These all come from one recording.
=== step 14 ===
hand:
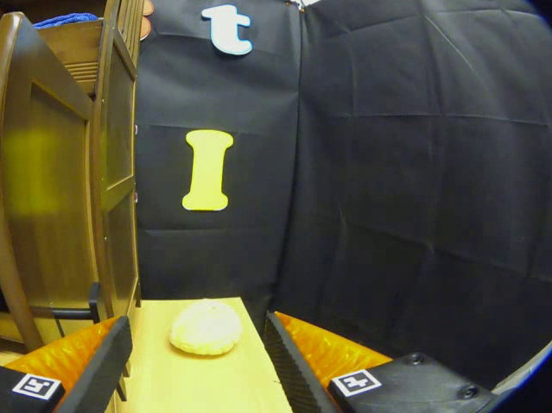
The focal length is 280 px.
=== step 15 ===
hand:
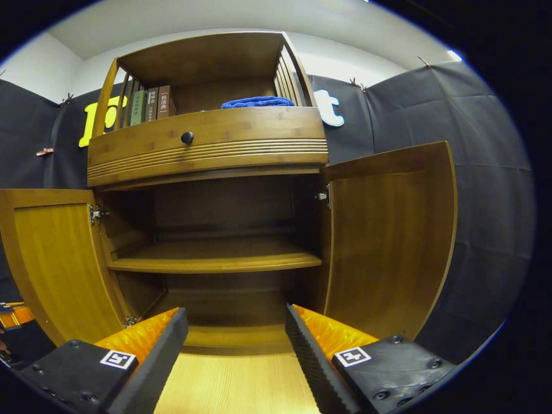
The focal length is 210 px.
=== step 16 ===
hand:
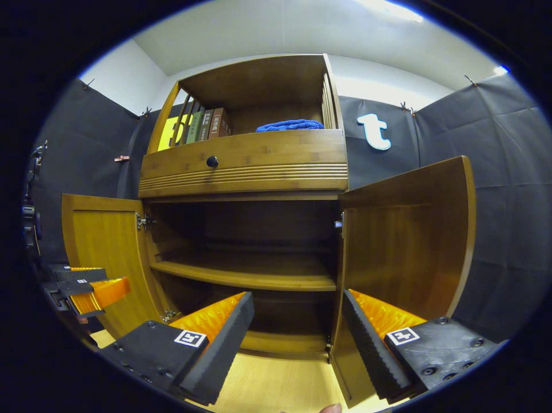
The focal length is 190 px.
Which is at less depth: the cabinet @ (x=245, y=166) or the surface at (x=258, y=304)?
The cabinet @ (x=245, y=166)

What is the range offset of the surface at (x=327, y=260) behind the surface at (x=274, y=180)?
~0.185 meters

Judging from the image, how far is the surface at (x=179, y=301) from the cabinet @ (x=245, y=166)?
~0.533 meters

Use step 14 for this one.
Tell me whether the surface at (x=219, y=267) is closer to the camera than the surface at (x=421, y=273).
Nope

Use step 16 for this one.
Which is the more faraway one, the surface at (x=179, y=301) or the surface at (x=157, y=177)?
The surface at (x=179, y=301)

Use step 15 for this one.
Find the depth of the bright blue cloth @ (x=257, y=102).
~0.386 meters

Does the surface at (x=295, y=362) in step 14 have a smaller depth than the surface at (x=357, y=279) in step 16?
Yep

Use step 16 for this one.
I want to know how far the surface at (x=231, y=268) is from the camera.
~0.438 meters

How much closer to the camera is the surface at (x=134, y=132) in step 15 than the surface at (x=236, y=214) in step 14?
0.340 meters

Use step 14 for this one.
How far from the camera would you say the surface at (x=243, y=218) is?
~0.642 meters

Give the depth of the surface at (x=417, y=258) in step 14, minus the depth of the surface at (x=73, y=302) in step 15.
0.293 meters

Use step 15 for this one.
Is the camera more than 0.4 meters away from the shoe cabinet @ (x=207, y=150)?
Nope

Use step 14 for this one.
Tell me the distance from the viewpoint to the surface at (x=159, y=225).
~0.530 meters

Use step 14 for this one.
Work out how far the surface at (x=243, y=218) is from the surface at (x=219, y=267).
~0.142 meters

